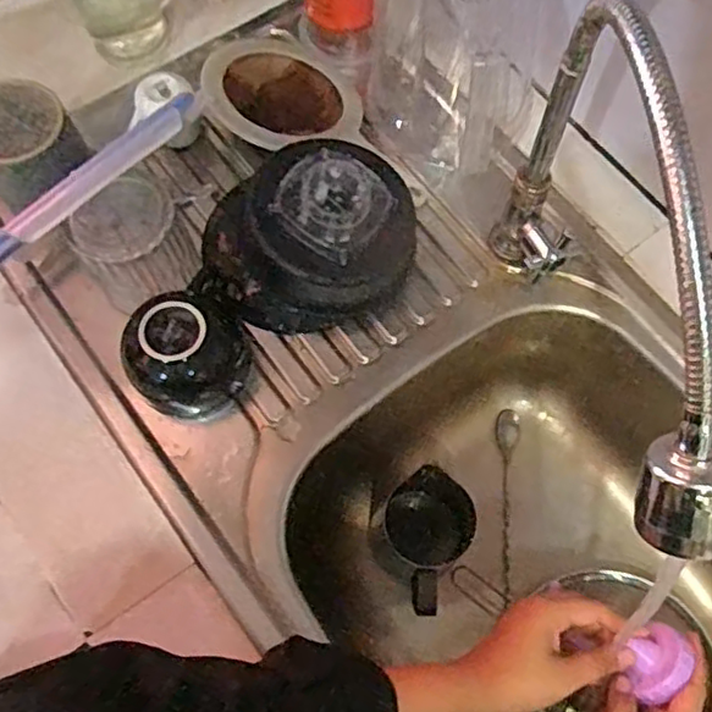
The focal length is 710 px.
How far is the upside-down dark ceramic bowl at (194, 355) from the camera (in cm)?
54.1
